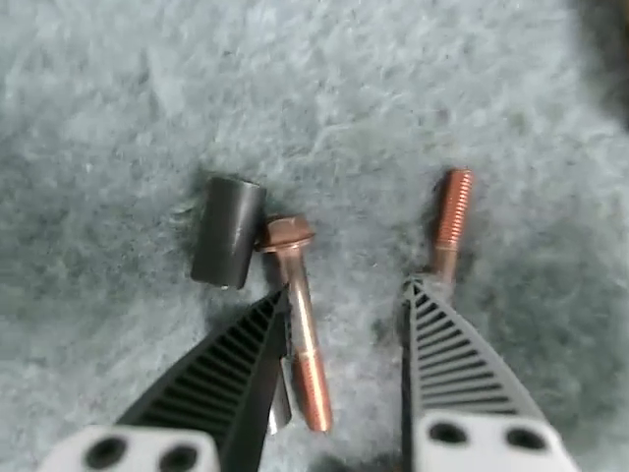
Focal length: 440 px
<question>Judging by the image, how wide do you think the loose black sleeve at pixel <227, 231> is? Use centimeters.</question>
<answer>2.0 cm</answer>
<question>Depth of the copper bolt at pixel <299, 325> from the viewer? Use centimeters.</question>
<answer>14.5 cm</answer>
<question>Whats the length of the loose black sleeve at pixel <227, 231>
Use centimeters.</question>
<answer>3.3 cm</answer>
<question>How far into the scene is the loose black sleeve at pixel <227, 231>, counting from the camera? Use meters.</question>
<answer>0.136 m</answer>
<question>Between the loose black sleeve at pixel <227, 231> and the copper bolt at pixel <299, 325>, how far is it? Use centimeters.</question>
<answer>3.9 cm</answer>
